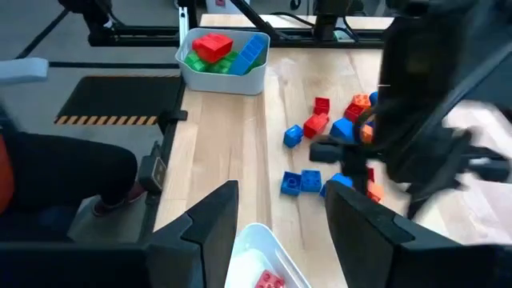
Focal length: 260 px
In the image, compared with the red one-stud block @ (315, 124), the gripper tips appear lower.
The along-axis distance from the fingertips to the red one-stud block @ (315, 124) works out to 392 mm.
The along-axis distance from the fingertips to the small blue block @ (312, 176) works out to 303 mm.
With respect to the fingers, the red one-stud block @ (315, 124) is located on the right.
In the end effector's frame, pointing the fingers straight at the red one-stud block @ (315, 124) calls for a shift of 102 mm right and 84 mm down.
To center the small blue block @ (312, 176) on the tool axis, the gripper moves 83 mm right and 151 mm down.
